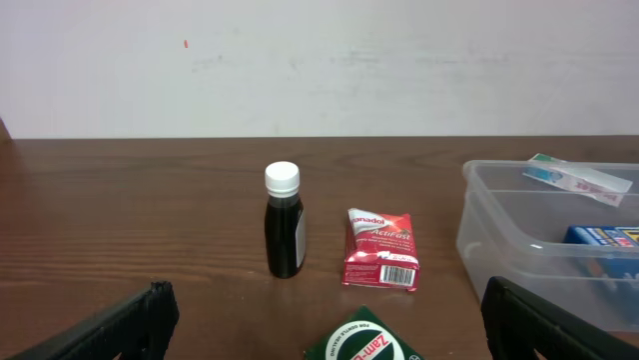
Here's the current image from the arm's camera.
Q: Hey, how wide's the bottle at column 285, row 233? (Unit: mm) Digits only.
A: 36
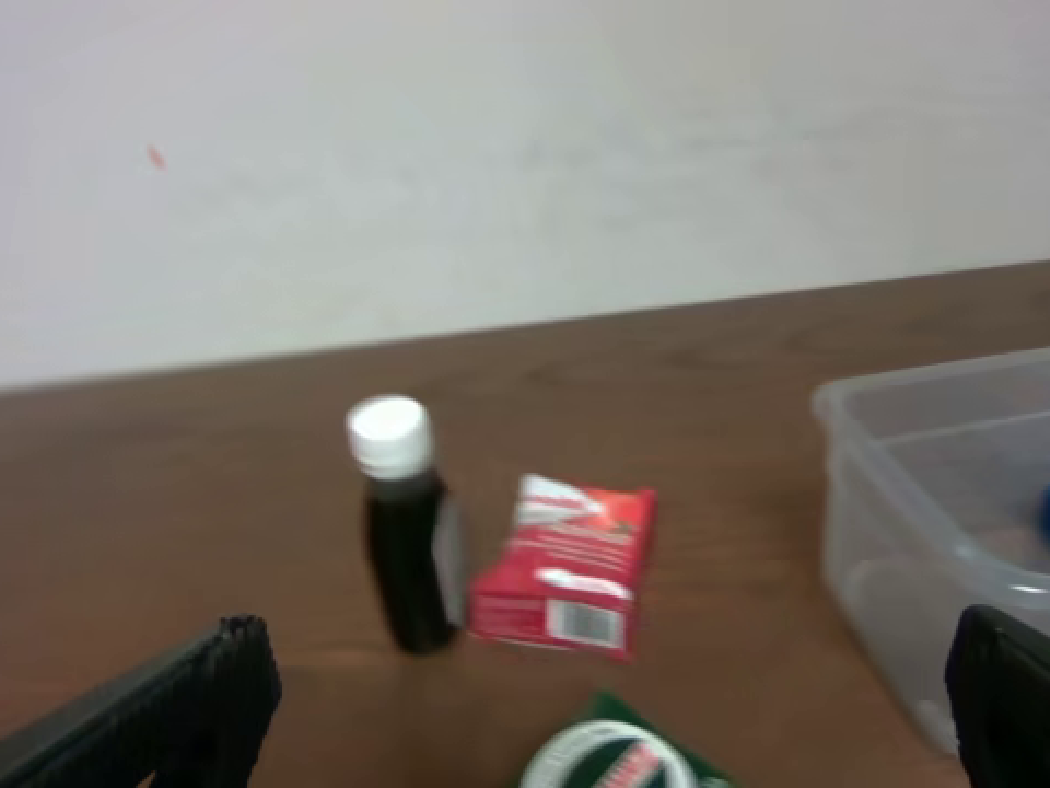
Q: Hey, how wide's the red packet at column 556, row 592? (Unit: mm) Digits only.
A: 62
